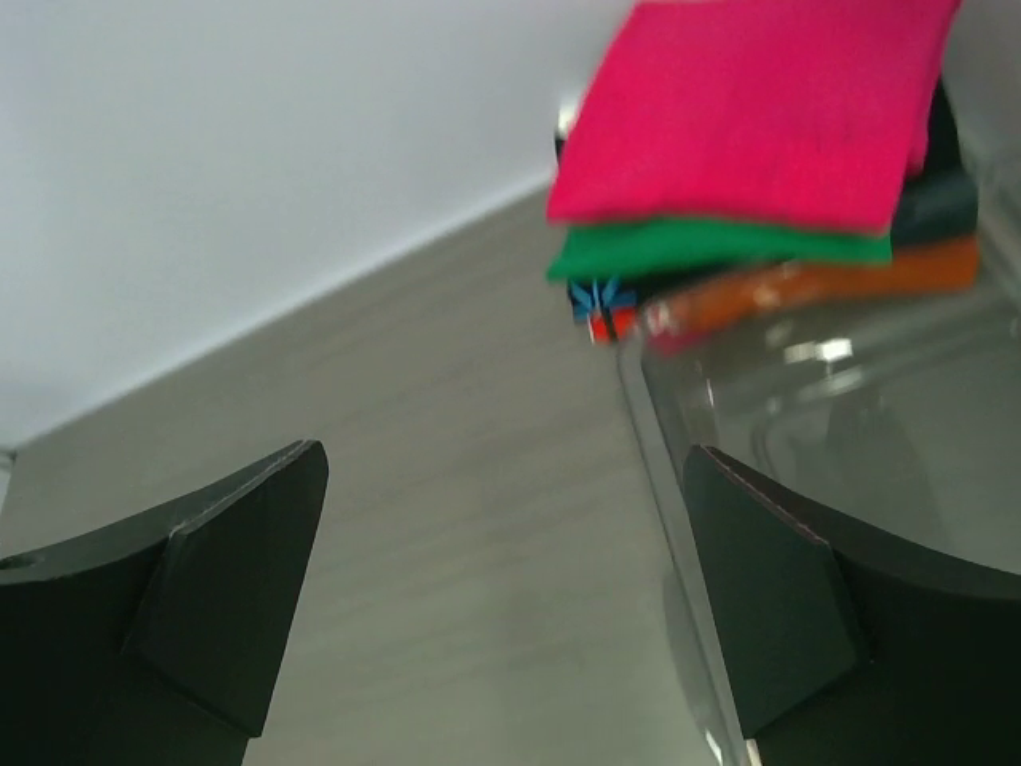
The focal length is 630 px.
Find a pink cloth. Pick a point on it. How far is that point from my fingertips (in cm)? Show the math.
Where the fingertips would meet: pixel (501, 457), depth ≈ 14.9 cm
Pink cloth: pixel (760, 110), depth ≈ 37.7 cm
Ahead = object depth - fingertip depth = 37.7 - 14.9 = 22.8 cm
Right of the fingertips ≈ 15.3 cm
Down from the fingertips ≈ -18.3 cm
Straight-line distance = sqrt(ahead^2 + right^2 + down^2) = sqrt(22.8^2 + 15.3^2 + (-18.3)^2) = 33.0 cm
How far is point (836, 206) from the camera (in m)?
0.323
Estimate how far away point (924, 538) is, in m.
0.358
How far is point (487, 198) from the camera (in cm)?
63.9
